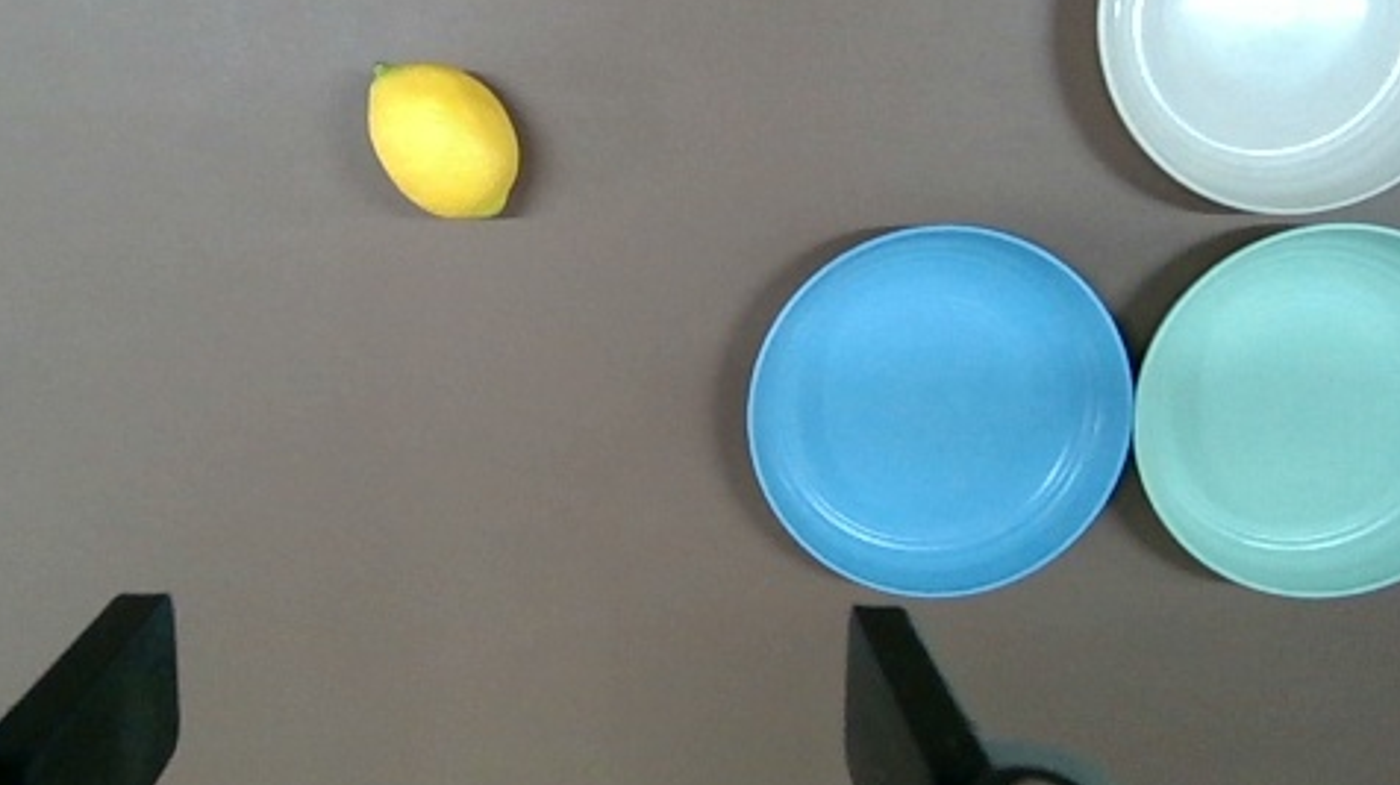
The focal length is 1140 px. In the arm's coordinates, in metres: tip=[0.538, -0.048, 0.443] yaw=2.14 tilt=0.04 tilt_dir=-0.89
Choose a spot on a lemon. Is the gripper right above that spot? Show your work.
Lemon: pixel (442, 130)
Spot straight below the gripper: (601, 269)
Error right in the picture ≈ -0.067 m
Error up in the picture ≈ 0.076 m
Picture right, in the arm's axes = (cos(yaw), sin(yaw)) = (cos(2.14), sin(2.14)) = (-0.539, 0.842)
Picture up, in the arm's axes = (-sin(yaw), cos(yaw)) = (-0.842, -0.539)
Move = error right · picture right + error up · picture up = -0.067 · (-0.539, 0.842) + 0.076 · (-0.842, -0.539) = (-0.028, -0.097) m
New position = tip + move = (0.538, -0.048) + (-0.028, -0.097) = (0.510, -0.145) m
Length of the move = √((-0.028)² + (-0.097)²) = 0.101 m
Lined up (within 0.02 m)? 0.101 ≥ 0.02, so no
